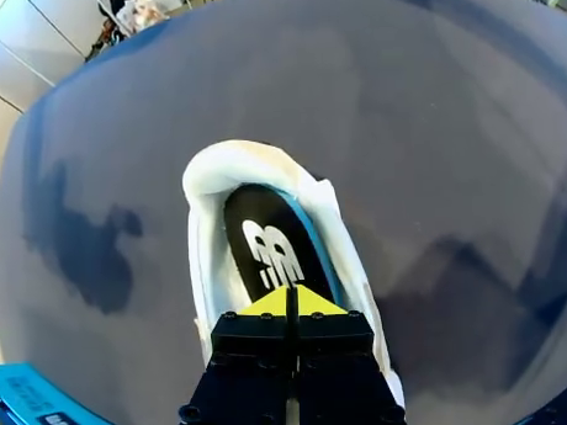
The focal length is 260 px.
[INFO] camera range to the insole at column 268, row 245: 137 mm
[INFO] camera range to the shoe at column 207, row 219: 132 mm
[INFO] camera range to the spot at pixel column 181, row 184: 246 mm
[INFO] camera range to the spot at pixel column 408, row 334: 177 mm
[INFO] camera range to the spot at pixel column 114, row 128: 290 mm
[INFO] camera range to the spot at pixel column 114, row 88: 314 mm
